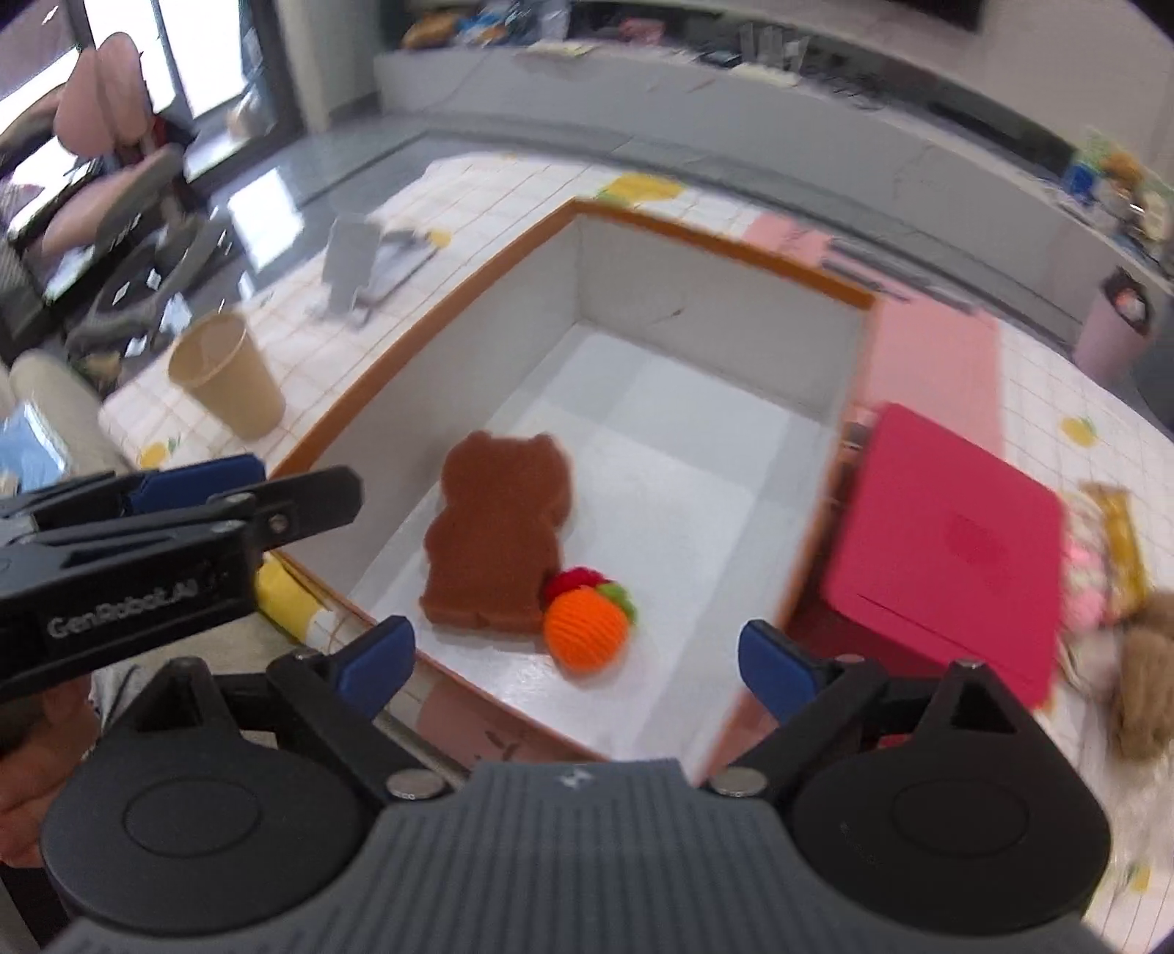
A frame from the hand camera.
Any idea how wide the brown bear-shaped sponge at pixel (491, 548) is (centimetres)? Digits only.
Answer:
6.8
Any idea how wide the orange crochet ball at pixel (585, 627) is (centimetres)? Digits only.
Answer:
4.0
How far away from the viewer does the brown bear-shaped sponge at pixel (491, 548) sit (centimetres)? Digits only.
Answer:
28.2
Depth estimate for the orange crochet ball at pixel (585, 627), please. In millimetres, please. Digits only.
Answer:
256
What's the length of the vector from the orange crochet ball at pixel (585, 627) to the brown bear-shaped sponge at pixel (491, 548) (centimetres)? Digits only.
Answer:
6.5
